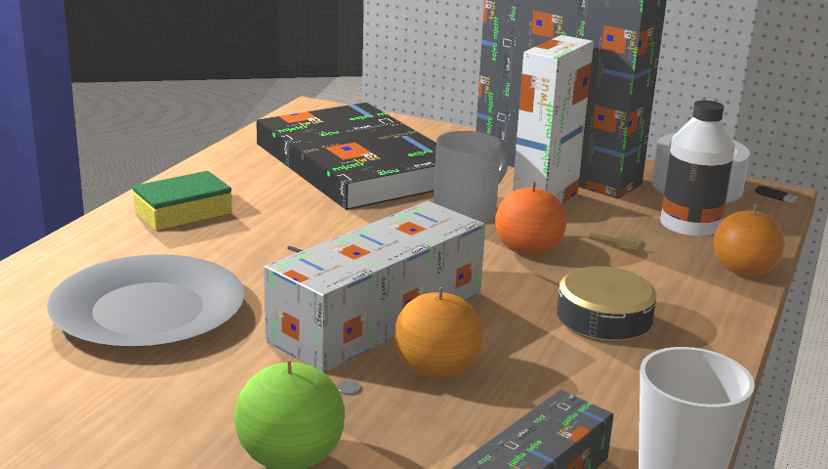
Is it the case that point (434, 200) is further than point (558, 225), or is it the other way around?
point (434, 200)

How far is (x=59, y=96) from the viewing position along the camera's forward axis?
209.6cm

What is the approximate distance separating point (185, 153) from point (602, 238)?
7.002 ft

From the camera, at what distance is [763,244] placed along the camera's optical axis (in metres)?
1.062

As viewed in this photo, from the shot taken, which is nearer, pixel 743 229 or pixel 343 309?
pixel 343 309

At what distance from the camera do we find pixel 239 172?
129.2 centimetres

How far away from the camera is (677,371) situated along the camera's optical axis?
30.23 inches

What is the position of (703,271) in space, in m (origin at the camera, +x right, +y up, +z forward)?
(0.285, -0.036, 1.105)

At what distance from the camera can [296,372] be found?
0.777 m

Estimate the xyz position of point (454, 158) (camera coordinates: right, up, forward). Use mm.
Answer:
(42, 78, 1157)

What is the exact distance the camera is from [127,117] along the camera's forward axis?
3366 mm

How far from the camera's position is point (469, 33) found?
1.648 m

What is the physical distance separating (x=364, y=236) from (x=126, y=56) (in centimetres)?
287.1

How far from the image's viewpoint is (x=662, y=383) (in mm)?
767

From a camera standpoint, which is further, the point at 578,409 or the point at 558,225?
the point at 558,225

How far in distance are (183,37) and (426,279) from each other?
287.0cm

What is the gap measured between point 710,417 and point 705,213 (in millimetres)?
499
